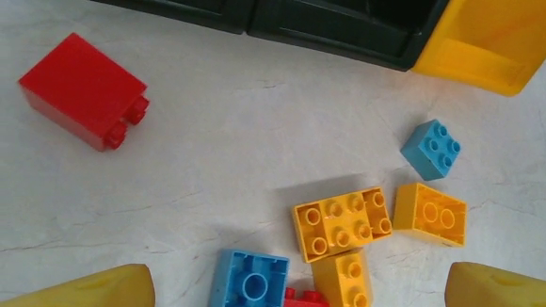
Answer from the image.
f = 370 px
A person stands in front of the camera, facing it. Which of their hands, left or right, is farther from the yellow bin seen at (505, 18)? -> Right.
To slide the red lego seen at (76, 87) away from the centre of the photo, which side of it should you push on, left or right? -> Right.
